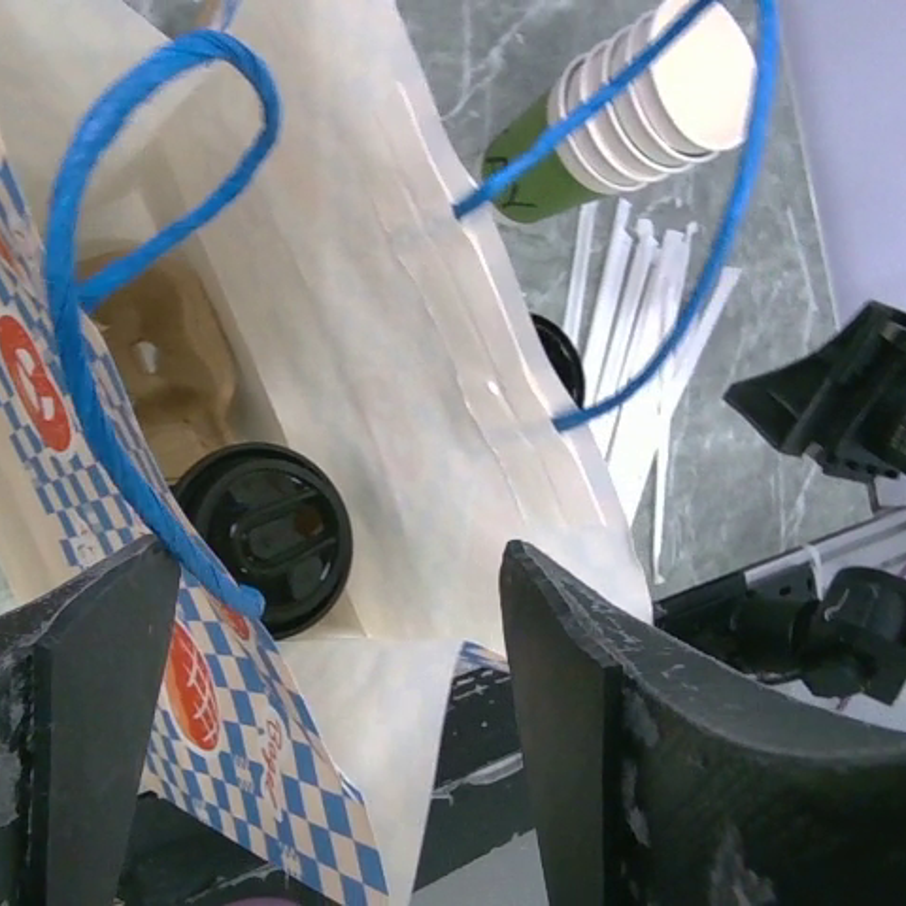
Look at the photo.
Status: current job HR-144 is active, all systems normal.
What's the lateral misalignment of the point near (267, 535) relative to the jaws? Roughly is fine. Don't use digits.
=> Left four centimetres
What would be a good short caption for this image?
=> Gripper reaching over an open paper takeout bag
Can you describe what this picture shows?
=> A robot gripper's dark jaws are over an open paper bag holding a black-lidded cup and a cardboard carrier, with stacked paper cups and white straws on a grey marbled surface beside it.
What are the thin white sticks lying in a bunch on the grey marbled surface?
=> They look like wrapped drinking straws.
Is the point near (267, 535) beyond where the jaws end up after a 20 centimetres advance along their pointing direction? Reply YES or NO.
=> NO
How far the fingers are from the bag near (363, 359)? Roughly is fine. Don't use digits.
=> Twenty centimetres
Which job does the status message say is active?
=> HR-144
